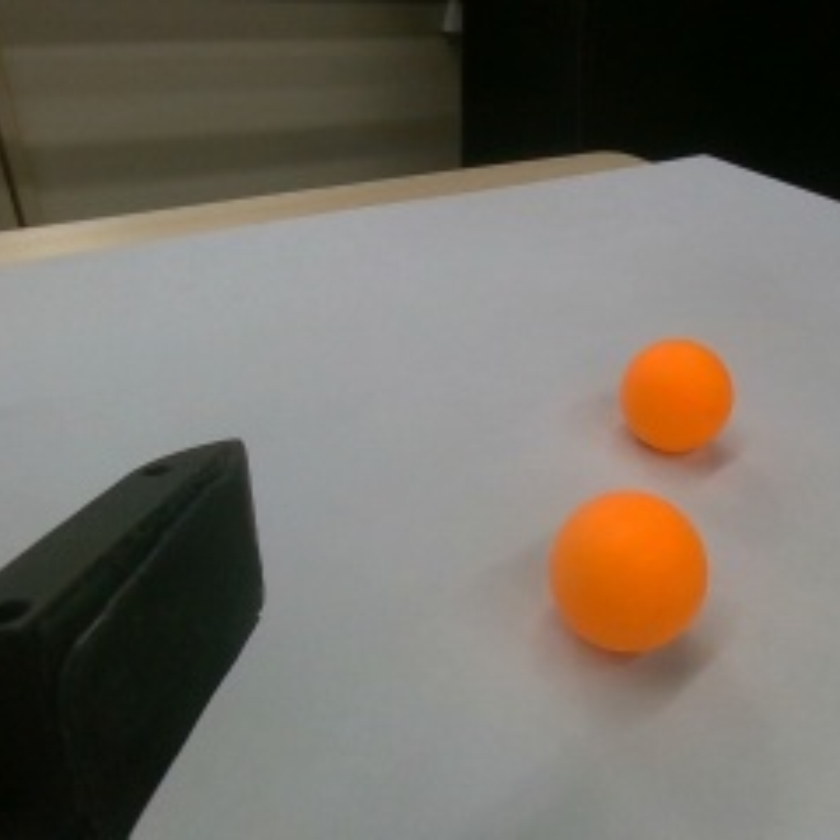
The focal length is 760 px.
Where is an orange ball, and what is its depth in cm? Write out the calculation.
Position in the image: (624, 551)
Opposite edges: (628, 491), (628, 652)
Apparent size = 652 - 491 = 161 px
Physical size: about 3.8 cm
Distance from the camera = focal length * physical size / apparent size = 760 * 3.8 / 161 = 17.9 cm
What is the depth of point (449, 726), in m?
0.174
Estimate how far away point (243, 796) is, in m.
0.155
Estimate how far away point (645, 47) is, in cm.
124.5
